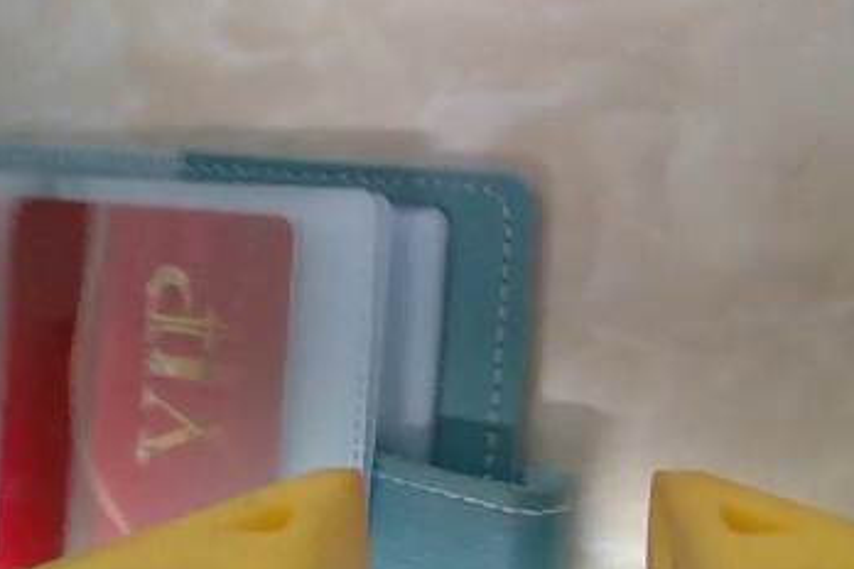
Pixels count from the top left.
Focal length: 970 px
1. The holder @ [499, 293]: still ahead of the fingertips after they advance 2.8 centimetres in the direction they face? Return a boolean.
true
